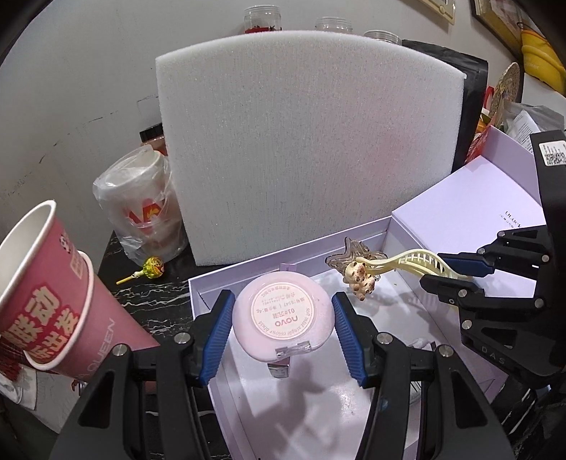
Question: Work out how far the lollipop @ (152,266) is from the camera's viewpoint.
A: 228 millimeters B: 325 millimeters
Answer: A

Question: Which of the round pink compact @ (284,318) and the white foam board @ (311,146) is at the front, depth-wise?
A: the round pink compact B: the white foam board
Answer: A

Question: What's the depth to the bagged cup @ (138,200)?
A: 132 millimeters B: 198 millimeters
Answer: B

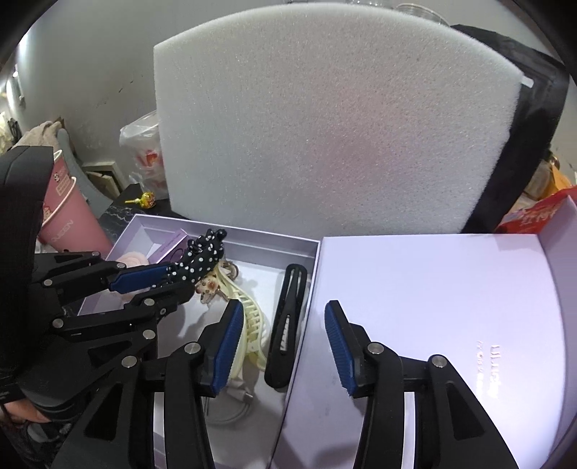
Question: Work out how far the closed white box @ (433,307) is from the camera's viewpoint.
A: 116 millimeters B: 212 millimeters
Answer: A

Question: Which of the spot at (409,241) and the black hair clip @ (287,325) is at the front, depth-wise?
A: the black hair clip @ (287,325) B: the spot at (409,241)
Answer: B

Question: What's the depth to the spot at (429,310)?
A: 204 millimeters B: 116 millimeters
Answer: B

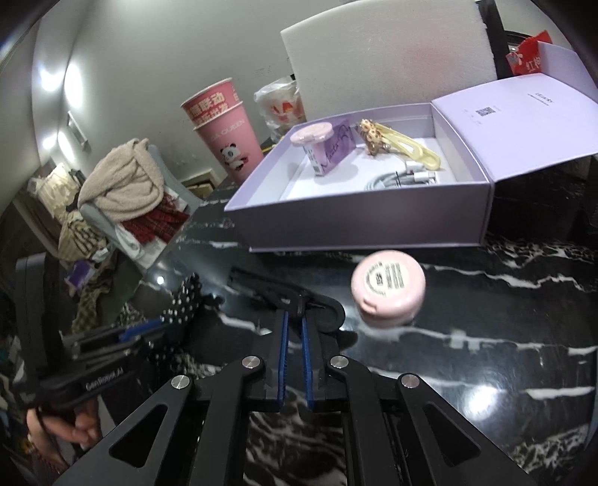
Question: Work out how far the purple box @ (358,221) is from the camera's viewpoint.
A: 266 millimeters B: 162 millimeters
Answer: B

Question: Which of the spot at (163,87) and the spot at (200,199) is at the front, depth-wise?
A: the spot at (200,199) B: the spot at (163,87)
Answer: B

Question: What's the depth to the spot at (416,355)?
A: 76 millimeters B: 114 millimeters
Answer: B

